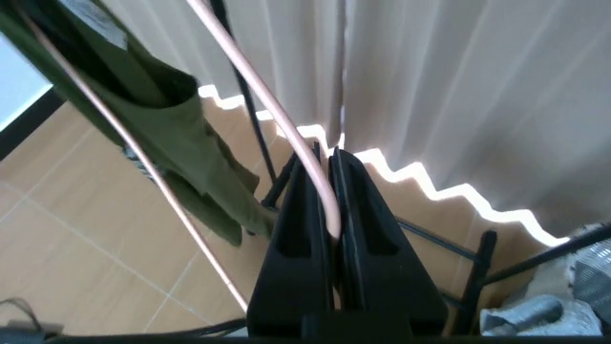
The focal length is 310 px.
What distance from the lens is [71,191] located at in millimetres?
1273

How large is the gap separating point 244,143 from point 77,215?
72.5cm

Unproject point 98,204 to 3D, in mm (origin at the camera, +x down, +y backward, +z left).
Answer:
(131, -1238, 814)

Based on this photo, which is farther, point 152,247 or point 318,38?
point 152,247

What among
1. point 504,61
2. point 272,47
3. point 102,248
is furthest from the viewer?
point 102,248

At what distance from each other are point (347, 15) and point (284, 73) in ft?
1.027

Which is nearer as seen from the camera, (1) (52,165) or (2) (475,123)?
(2) (475,123)

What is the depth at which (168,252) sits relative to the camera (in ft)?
3.716

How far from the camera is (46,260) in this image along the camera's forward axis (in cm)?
116.0

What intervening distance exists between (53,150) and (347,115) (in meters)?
1.289

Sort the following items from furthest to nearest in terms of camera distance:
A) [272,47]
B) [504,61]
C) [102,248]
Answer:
[102,248] → [272,47] → [504,61]

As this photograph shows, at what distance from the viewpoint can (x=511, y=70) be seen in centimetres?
65.6

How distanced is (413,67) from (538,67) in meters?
0.248

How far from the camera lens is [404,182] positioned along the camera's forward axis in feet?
3.759

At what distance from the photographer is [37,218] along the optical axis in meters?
1.238

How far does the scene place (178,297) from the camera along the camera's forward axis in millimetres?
1064

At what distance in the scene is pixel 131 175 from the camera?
1269 mm

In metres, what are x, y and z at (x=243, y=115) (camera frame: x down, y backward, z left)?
(-0.230, -1.274, 0.239)

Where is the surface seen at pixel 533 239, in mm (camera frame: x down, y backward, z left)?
(226, -1021, -766)

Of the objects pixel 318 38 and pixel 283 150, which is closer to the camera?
pixel 318 38

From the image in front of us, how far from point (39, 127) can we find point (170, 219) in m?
0.832

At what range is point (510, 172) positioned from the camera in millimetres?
946

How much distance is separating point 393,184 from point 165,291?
0.893 m
